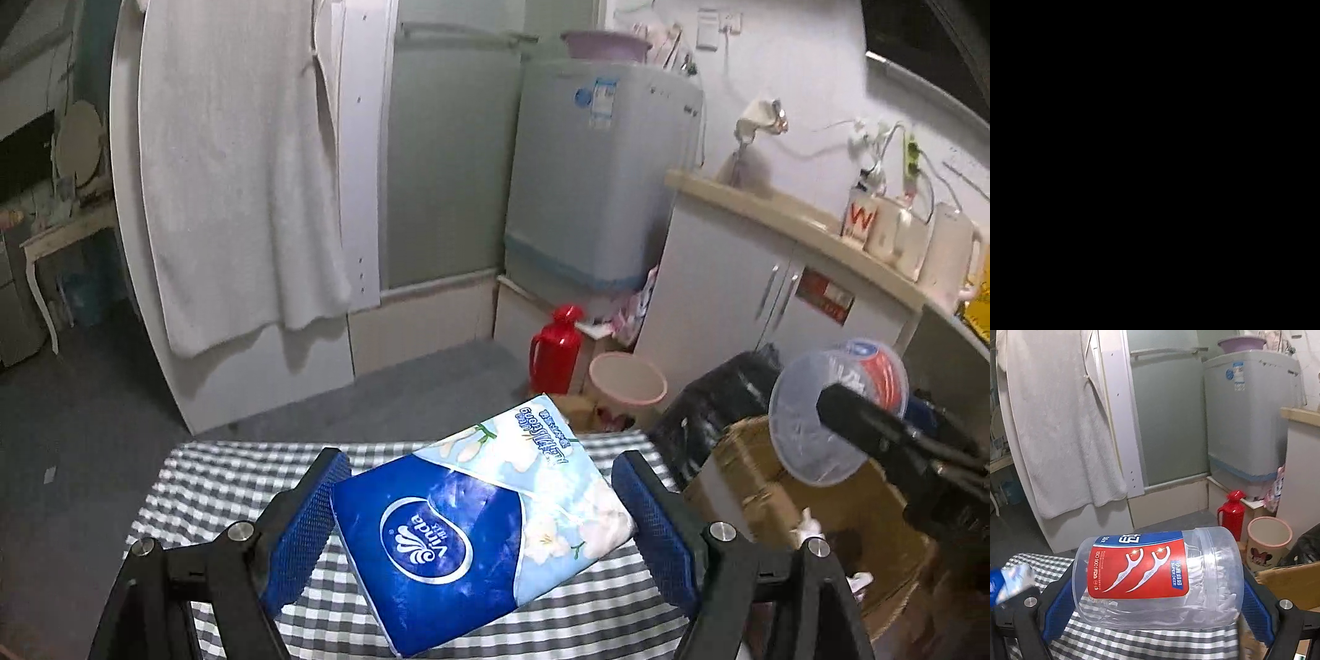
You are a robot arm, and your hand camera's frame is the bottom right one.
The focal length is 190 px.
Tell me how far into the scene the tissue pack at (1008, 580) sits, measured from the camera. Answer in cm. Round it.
~13 cm

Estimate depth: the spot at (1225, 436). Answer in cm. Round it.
~100 cm

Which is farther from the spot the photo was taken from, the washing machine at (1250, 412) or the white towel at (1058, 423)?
The white towel

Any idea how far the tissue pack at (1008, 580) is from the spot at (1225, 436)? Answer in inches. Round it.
~43 in

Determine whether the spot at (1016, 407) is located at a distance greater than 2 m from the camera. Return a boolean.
False

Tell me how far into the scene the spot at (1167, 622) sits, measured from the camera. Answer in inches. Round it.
~3 in

